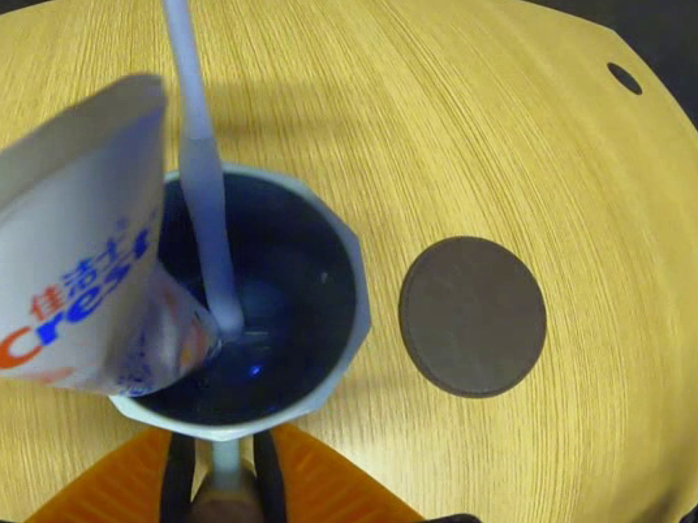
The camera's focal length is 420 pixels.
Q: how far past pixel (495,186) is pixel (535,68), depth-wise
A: About 8.4 cm
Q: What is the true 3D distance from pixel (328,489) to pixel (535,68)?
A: About 52.1 cm
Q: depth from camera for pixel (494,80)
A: About 39.1 cm
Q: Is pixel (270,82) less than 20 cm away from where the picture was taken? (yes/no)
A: No
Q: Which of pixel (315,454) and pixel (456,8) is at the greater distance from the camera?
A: Pixel (456,8)
